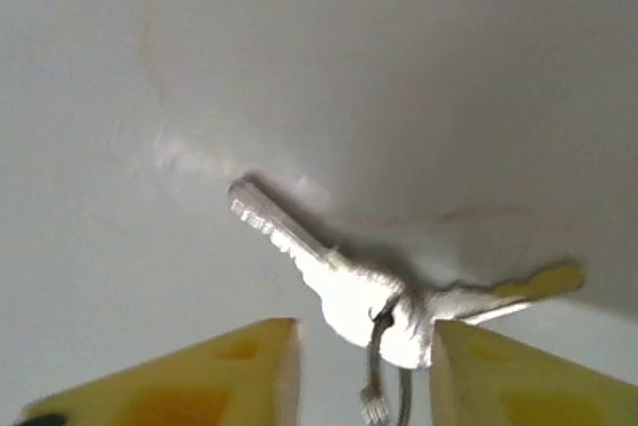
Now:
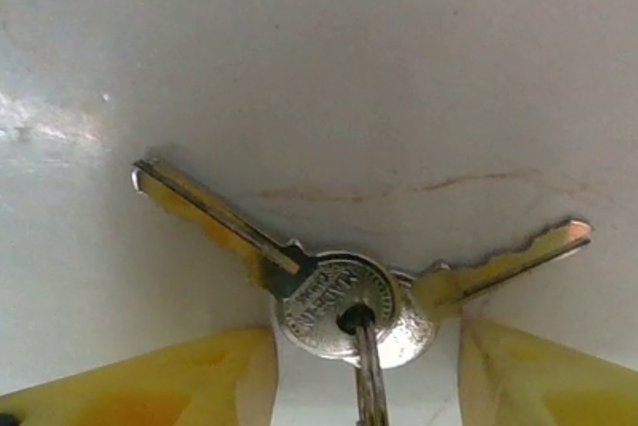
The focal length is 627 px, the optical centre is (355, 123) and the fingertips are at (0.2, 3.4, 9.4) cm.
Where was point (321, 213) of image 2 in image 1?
[362, 231]
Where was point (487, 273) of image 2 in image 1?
[495, 298]
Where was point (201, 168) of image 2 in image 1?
[281, 193]
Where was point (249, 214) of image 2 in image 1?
[311, 229]
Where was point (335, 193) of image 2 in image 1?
[379, 216]
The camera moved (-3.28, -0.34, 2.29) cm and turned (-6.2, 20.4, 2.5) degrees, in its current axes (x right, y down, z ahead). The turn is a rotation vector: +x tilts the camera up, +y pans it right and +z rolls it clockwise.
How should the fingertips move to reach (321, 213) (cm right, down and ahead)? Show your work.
In image 1: (362, 231)
Lens distortion: small
Without the rotation = (362, 231) rotated by (6.2, -20.4, -2.5) degrees = (135, 171)
Shift in x = 135 − 321 = -186 px
Pixels from centre = 135 − 355 = -220 px
Depth = (focal length × move right − pixels from centre × move ahead) ÷ shift = (627 × (-3.28) − (-220) × 2.29) ÷ (-186) = (-2056.56 − (-503.8)) ÷ (-186) = -1552.76 ÷ (-186) = 8.3 cm
Right of the camera = (x − centre x) × depth ÷ focal length = (321 − 355) × 8.3 ÷ 627 = -0.5 cm
Down from the camera = (y − centre y) × depth ÷ focal length = (213 − 123) × 8.3 ÷ 627 = 1.2 cm
Offset = (right, down, depth) − fingertips = (-0.5, 1.2, 8.3) − (0.2, 3.4, 9.4) = (-0.7, -2.2, -1.1) cm
Between the fingers? no
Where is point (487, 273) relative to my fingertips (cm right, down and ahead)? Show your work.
In image 1: (495, 298)
Lens distortion: small
Without the rotation = (495, 298) rotated by (6.2, -20.4, -2.5) degrees = (274, 223)
Shift in x = 274 − 487 = -213 px
Pixels from centre = 274 − 355 = -81 px
Depth = (focal length × move right − pixels from centre × move ahead) ÷ shift = (627 × (-3.28) − (-81) × 2.29) ÷ (-213) = (-2056.56 − (-185.49)) ÷ (-213) = -1871.07 ÷ (-213) = 8.8 cm
Right of the camera = (x − centre x) × depth ÷ focal length = (487 − 355) × 8.8 ÷ 627 = 1.9 cm
Down from the camera = (y − centre y) × depth ÷ focal length = (273 − 123) × 8.8 ÷ 627 = 2.1 cm
Offset = (right, down, depth) − fingertips = (1.9, 2.1, 8.8) − (0.2, 3.4, 9.4) = (1.7, -1.3, -0.6) cm
Between the fingers? maybe
